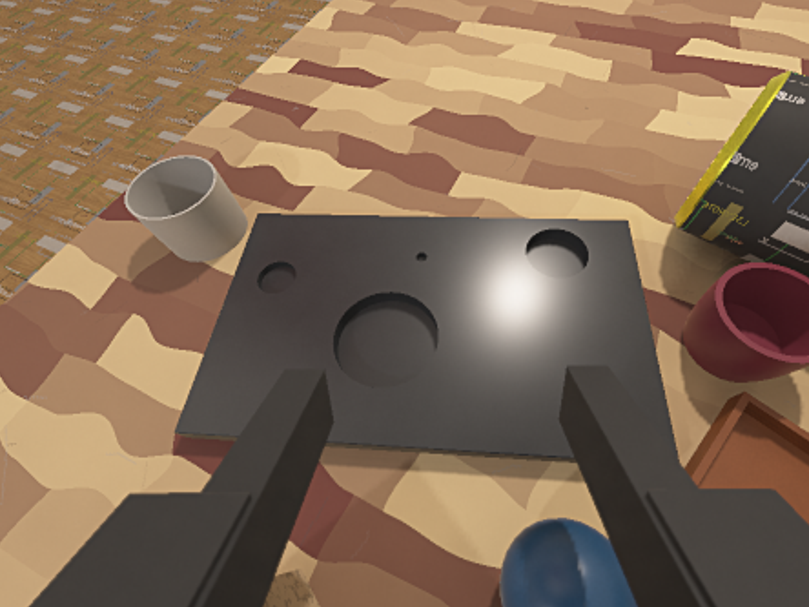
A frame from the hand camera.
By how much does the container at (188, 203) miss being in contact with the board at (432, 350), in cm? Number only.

1

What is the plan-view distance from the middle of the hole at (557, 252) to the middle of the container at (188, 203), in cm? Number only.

20

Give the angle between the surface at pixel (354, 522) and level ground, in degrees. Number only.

0

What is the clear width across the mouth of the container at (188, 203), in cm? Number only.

4

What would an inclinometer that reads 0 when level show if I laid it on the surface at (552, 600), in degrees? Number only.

24

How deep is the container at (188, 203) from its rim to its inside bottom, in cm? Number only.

3

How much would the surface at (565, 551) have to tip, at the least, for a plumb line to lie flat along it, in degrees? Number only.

53

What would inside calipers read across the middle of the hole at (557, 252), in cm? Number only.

3

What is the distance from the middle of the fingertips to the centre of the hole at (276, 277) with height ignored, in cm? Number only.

12

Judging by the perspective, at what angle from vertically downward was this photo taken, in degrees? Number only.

32

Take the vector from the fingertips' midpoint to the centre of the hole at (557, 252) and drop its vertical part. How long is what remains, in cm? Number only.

11

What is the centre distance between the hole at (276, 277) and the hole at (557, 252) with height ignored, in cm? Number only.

15

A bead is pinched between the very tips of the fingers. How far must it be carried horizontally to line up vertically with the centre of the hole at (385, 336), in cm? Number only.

5

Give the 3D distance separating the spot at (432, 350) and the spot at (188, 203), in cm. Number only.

18

